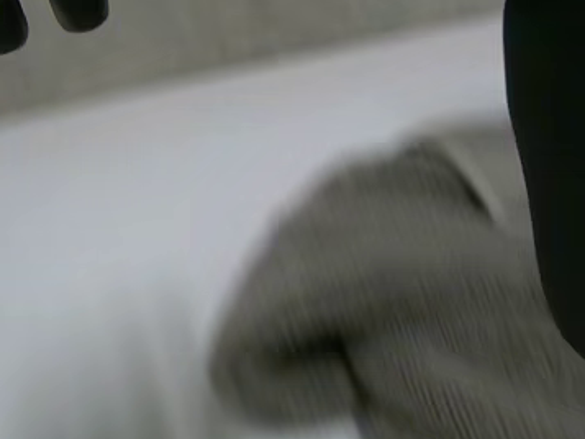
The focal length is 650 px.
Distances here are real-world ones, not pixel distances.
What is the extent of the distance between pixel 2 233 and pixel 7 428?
0.20 m

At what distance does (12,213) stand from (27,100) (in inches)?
7.91

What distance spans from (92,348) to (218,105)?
1.113 ft

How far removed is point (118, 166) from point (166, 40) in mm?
195

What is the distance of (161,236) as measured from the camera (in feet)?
1.70

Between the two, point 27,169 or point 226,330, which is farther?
point 27,169

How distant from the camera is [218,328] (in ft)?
1.46

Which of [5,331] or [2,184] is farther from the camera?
[2,184]

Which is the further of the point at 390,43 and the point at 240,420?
the point at 390,43

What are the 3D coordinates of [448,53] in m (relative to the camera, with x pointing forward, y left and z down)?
(0.762, -0.183, -0.196)

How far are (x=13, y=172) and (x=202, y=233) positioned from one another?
21.8 cm

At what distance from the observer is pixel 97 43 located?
2.298 ft

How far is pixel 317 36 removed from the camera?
2.579 ft

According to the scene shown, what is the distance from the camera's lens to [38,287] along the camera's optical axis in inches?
18.78

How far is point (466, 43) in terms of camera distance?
0.79 metres

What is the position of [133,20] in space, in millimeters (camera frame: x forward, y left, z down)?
(703, 175, -219)

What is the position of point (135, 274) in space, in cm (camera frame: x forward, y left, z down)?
(48.6, 12.0, 4.2)

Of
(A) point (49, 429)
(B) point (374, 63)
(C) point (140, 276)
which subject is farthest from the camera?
(B) point (374, 63)

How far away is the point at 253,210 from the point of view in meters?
0.54

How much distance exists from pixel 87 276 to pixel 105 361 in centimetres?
8.6

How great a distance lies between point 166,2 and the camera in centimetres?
70.7

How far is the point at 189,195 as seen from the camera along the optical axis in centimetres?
56.2

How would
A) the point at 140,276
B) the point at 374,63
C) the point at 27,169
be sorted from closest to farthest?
1. the point at 140,276
2. the point at 27,169
3. the point at 374,63
